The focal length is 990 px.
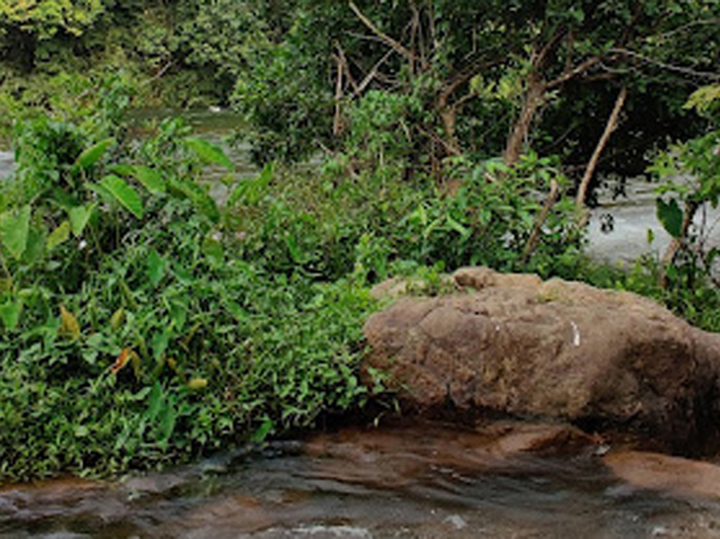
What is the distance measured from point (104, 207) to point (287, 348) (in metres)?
1.14

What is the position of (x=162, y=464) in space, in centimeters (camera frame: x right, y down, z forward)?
(-83, 82, 413)

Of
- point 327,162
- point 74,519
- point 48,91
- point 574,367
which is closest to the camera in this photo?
point 74,519

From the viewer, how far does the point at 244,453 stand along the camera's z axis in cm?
435

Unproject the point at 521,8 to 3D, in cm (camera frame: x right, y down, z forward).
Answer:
(117, -189, 717)

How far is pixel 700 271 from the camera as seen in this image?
21.3 feet

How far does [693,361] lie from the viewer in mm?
4832

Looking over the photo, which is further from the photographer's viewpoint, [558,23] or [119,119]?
[558,23]

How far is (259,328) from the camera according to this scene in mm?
4715

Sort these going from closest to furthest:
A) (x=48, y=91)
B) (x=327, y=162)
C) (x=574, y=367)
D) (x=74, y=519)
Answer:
(x=74, y=519) → (x=574, y=367) → (x=48, y=91) → (x=327, y=162)

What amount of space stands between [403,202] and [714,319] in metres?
2.06

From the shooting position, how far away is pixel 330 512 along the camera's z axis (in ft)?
12.6

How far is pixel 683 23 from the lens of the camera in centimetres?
701

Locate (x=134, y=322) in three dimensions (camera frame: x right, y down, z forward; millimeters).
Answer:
(-1005, 237, 4386)

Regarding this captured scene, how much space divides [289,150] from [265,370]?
3990mm

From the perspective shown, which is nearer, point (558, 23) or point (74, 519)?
point (74, 519)

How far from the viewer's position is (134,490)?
396cm

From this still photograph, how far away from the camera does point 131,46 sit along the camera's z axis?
3904 centimetres

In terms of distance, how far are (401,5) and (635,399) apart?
4218 millimetres

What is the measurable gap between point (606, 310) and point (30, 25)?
35.2 meters

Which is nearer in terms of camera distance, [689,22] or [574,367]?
[574,367]

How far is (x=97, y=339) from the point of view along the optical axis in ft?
14.1

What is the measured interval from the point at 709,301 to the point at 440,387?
2499 millimetres
